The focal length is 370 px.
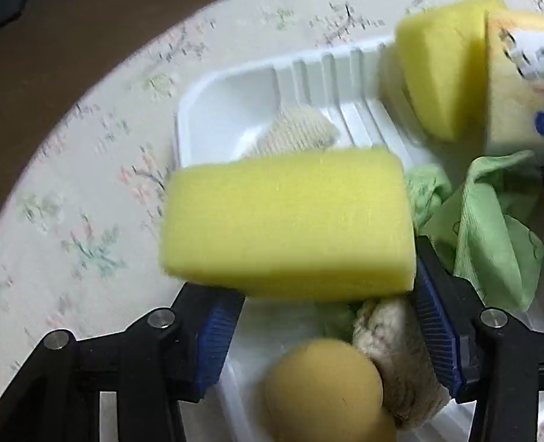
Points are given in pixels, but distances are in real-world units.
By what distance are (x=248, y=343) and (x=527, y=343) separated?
0.333ft

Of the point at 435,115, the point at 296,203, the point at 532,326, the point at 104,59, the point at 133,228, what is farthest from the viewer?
the point at 104,59

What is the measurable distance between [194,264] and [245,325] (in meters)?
0.065

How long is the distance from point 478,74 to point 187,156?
0.460 feet

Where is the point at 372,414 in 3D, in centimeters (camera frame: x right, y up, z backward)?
(2.6, -5.6, -9.2)

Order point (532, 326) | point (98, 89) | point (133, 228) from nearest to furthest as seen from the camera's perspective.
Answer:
point (532, 326) < point (133, 228) < point (98, 89)

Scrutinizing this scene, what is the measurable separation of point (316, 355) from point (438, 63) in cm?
13.3

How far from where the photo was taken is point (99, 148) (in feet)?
0.668

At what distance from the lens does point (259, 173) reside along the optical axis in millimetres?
93

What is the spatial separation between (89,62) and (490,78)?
113.4 cm

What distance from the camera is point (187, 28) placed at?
23.7 centimetres

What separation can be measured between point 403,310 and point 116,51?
1116mm

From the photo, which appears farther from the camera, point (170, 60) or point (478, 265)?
point (170, 60)

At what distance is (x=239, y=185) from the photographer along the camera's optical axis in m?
0.093

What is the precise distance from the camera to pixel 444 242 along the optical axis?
0.368 feet

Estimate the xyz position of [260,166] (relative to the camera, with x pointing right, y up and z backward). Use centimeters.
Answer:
(-0.3, 1.4, -9.4)

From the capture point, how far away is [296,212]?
0.088 metres

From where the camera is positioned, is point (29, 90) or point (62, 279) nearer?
point (62, 279)

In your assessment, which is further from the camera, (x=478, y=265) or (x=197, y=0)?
(x=197, y=0)

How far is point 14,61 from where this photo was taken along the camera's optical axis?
1041mm

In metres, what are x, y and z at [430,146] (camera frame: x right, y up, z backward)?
(0.082, 0.037, -0.177)

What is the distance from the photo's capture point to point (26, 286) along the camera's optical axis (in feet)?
0.571

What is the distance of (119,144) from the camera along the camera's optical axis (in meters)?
0.203
